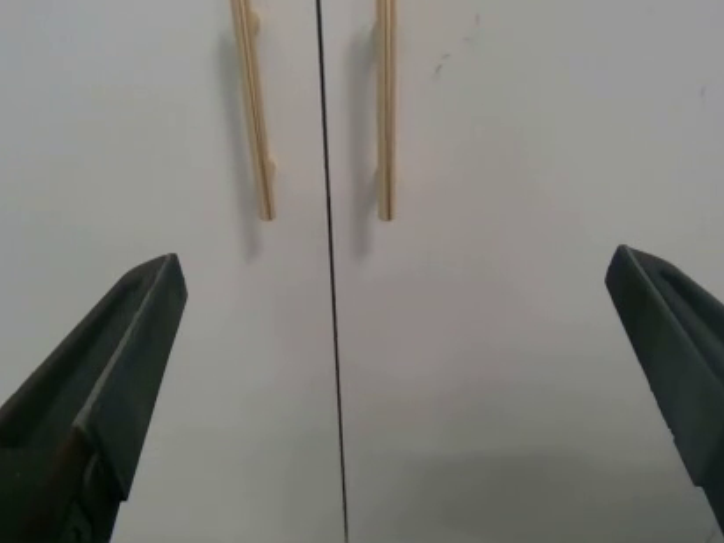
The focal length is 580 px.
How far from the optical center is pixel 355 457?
556mm

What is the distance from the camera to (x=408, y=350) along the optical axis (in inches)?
18.85

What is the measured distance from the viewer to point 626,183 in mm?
396

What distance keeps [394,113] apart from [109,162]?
0.197m

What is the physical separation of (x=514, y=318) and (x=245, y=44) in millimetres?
286

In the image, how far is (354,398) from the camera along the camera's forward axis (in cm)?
51.0

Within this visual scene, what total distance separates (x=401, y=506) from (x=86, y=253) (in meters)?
0.404

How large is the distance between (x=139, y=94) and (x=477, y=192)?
0.232m

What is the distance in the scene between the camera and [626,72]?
0.356 m

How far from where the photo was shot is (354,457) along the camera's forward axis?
55.6 centimetres

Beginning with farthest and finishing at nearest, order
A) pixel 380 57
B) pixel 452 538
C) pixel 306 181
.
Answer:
pixel 452 538 → pixel 306 181 → pixel 380 57

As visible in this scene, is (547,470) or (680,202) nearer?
(680,202)

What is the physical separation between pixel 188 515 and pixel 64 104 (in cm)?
44.6

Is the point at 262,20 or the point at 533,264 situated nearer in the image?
the point at 262,20

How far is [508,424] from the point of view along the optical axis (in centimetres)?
52.8

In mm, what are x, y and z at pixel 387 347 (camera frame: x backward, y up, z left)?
(-478, -64, -22)

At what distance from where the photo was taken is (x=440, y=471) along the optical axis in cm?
56.8

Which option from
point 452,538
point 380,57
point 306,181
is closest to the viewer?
point 380,57

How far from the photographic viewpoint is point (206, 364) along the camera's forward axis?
19.20 inches

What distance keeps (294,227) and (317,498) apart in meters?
0.324

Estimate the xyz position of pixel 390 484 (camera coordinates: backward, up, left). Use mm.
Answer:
(-579, -220, -30)

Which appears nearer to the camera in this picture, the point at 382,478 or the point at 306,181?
the point at 306,181

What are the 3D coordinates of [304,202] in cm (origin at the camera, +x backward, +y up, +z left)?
(-40.5, 4.8, 4.0)
